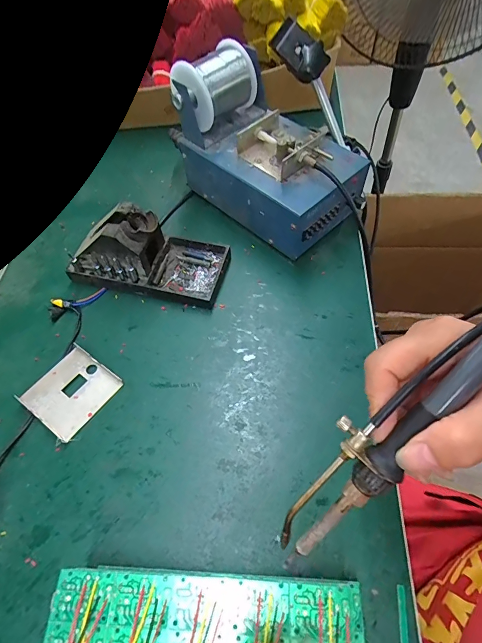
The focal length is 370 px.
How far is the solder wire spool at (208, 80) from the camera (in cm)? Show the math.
Opposite edges: (174, 107), (252, 61)
Actual size ≈ 9.9 cm
Apparent size = √((252 - 174)² + (107 - 61)²) = 91 px
Distance from the camera = focal length × actual size / apparent size = 370 × 9.9 / 91 = 40.3 cm
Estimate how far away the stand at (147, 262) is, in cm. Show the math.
Opposite edges: (84, 238), (226, 272)
Actual size ≈ 15.0 cm
Apparent size = √((226 - 84)² + (272 - 238)²) = 146 px
Distance from the camera = focal length × actual size / apparent size = 370 × 15.0 / 146 = 38.0 cm
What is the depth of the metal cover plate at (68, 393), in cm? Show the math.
Opposite edges: (98, 361), (40, 421)
Actual size ≈ 7.6 cm
Apparent size = √((98 - 40)² + (421 - 361)²) = 83 px
Distance from the camera = focal length × actual size / apparent size = 370 × 7.6 / 83 = 33.9 cm
